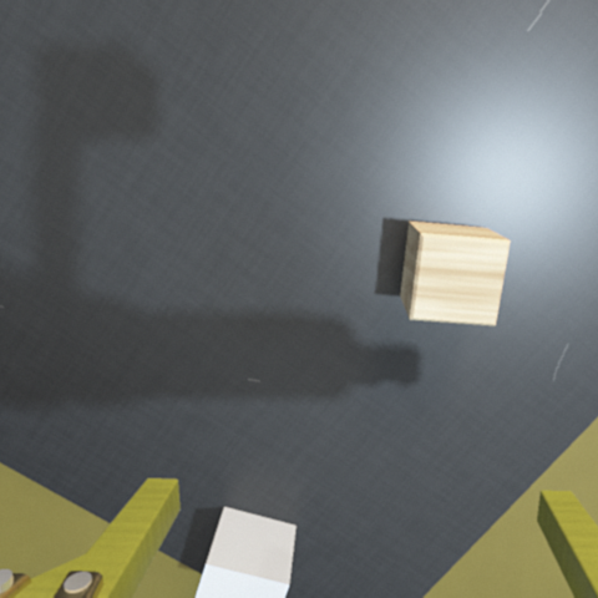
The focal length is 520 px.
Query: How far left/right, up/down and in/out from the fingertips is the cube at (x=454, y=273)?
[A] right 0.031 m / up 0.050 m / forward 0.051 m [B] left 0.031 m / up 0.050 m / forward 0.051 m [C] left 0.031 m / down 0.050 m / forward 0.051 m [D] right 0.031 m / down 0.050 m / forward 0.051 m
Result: A
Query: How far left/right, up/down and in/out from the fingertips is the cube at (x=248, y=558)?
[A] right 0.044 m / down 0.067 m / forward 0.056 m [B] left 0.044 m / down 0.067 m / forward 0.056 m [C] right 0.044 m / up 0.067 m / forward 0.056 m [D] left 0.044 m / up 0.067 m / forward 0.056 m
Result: B
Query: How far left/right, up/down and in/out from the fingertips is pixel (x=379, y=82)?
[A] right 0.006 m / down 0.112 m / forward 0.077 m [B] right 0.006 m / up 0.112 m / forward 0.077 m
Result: B
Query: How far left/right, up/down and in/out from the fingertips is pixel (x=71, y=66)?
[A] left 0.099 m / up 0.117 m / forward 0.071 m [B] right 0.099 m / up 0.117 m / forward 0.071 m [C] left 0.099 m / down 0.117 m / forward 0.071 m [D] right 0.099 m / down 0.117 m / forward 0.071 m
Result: A
